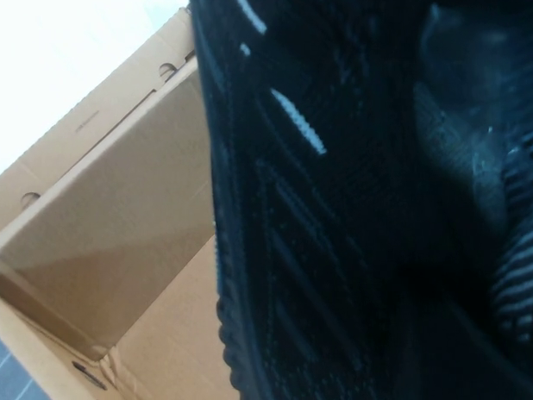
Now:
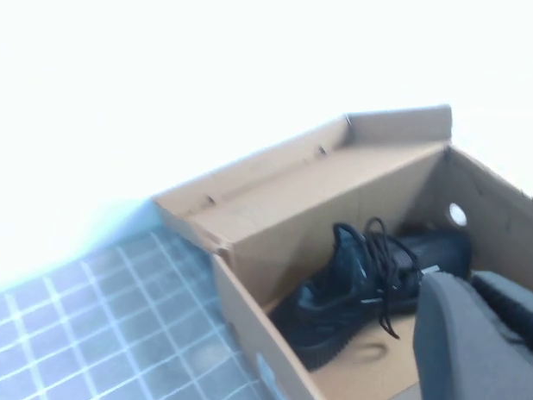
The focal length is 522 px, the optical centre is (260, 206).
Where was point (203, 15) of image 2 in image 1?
out of view
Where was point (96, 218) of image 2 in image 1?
out of view
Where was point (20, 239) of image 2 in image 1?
out of view
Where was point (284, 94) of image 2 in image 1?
[66, 4]
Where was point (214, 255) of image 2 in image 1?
out of view
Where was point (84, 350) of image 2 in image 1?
out of view
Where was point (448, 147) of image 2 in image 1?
out of view
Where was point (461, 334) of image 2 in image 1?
on the gripper
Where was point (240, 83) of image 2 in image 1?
out of view
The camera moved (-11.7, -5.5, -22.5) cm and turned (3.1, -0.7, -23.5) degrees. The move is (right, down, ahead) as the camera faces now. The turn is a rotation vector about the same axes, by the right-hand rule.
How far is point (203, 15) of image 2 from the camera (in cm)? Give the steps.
In image 1: out of view, so can't triangulate
Estimated depth ≈ 57.4 cm
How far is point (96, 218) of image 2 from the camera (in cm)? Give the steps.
In image 1: out of view, so can't triangulate
Estimated depth ≈ 67.2 cm
